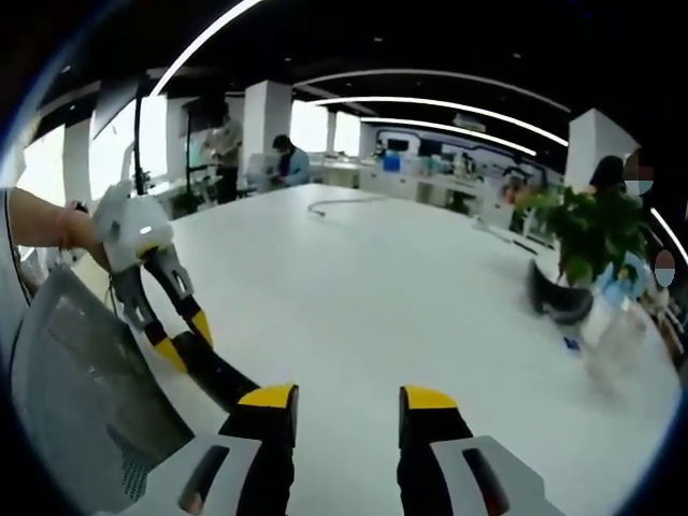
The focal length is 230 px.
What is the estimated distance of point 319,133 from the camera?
463.9cm

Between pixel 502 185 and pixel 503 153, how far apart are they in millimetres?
2806

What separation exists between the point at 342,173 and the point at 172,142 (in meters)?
3.074

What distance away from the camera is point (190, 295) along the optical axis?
0.217 meters

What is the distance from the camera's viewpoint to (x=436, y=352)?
264mm

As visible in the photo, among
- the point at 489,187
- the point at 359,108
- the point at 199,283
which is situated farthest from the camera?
the point at 359,108

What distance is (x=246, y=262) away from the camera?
1.386 ft

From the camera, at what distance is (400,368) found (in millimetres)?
242

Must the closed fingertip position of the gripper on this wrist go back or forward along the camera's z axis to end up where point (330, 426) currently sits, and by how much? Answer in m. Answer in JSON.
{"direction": "forward", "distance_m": 0.051}

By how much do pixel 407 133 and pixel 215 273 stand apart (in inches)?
236.96

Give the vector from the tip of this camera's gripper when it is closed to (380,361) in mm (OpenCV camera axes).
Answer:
(28, 43, 122)

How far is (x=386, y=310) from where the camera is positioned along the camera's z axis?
333 millimetres

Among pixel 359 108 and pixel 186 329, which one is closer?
pixel 186 329

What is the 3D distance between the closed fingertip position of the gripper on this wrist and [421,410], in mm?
52

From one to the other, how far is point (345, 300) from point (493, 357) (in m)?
0.237

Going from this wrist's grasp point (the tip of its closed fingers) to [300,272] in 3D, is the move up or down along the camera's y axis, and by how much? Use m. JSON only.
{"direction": "up", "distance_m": 0.064}

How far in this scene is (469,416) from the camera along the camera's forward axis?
182mm

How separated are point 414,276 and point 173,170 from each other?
13.947 ft

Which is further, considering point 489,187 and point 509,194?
point 489,187

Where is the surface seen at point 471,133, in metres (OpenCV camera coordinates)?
(3.031, -3.467, 4.071)

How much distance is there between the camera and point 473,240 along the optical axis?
659 mm

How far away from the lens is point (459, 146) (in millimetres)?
4367

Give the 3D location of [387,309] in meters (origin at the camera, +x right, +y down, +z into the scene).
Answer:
(0.062, 0.048, 0.335)

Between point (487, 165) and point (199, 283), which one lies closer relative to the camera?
point (199, 283)

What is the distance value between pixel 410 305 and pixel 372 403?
7.11 inches

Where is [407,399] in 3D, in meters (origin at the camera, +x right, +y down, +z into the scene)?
(0.027, 0.054, 0.088)

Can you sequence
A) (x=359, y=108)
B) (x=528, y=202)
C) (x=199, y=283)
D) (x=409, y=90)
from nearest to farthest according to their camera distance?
(x=199, y=283) < (x=528, y=202) < (x=409, y=90) < (x=359, y=108)
